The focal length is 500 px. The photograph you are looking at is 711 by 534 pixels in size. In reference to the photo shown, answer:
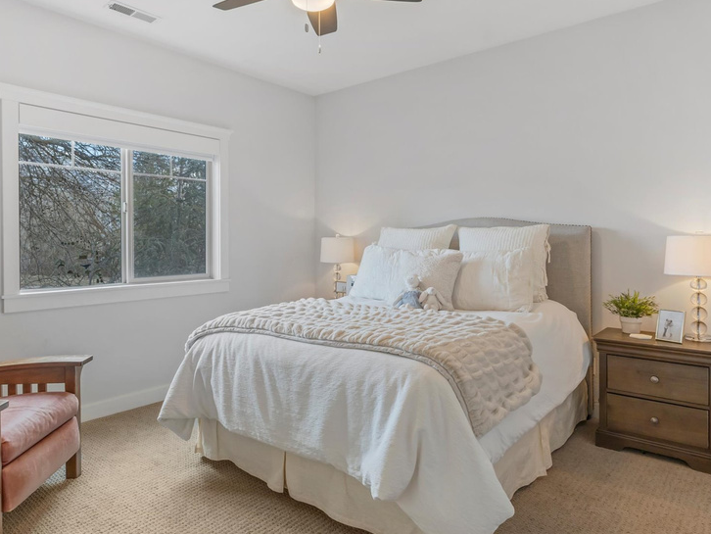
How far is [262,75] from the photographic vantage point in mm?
4327

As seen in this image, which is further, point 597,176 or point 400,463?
point 597,176

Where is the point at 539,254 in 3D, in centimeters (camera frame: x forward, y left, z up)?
(338, -120, 9)

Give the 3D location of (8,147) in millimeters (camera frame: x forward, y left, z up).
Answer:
(2854, 2085, 717)

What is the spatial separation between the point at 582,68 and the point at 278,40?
212 cm

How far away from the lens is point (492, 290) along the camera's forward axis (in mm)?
3165

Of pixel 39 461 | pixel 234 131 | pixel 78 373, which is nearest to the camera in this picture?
pixel 39 461

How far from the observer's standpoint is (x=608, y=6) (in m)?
3.19

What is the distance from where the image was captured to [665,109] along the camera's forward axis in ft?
10.4

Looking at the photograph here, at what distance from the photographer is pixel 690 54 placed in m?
3.08

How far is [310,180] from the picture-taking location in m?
4.99

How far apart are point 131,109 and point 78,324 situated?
5.11ft

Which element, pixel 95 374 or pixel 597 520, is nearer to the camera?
pixel 597 520

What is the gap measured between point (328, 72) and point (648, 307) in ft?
9.88

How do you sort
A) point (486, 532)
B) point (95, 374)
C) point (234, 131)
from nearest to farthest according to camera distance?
point (486, 532), point (95, 374), point (234, 131)

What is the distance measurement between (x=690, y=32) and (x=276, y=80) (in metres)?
3.09

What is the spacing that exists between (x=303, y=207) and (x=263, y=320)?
2591 mm

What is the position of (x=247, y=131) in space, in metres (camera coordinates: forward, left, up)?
(4.33, 0.96, 1.20)

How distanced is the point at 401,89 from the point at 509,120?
1063 millimetres

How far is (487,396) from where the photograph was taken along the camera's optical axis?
6.63ft

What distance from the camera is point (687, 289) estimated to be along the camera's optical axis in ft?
10.3

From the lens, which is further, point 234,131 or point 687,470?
point 234,131

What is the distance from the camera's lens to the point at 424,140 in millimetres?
4263
